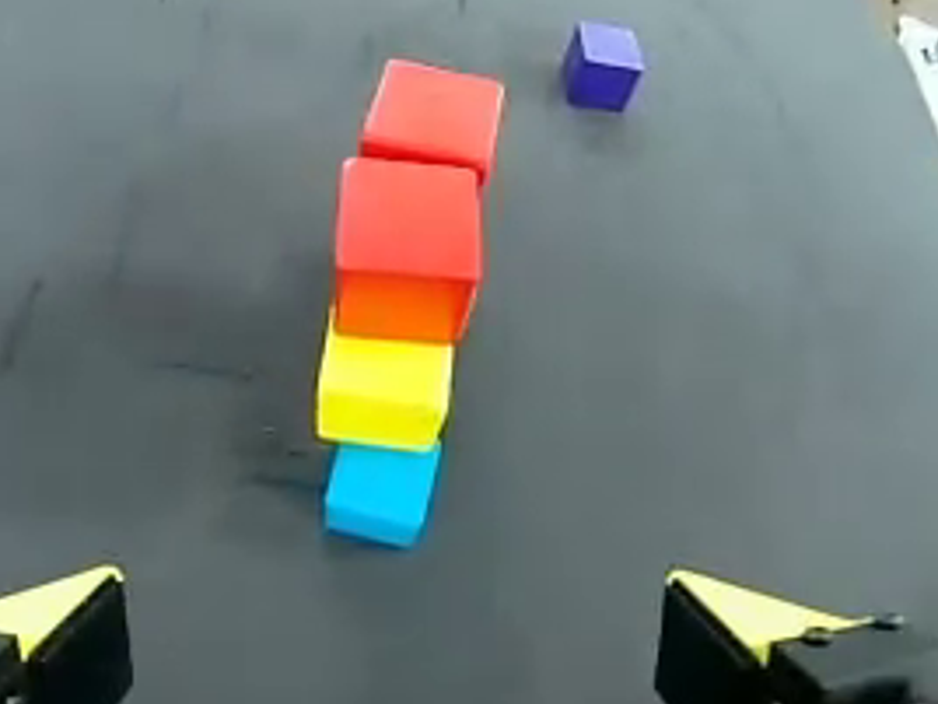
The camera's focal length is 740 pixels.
1. If the camera focused exactly on the yellow cube located at (383, 387), would the purple cube located at (603, 71) be blurred because it lies behind the focus or in front of the focus?
behind the focus
2. Using a depth slice that isolates whichever of the yellow cube located at (383, 387) and the purple cube located at (603, 71) is nearer, would the slice exclude the purple cube located at (603, 71)?
yes
3. Would choosing the yellow cube located at (383, 387) be an error if the request was for whichever of the yellow cube located at (383, 387) and the purple cube located at (603, 71) is further right in the image?
yes
4. If the image were flipped only top to bottom, which side of the red cube located at (432, 113) would the purple cube located at (603, 71) be on, left or right?
right
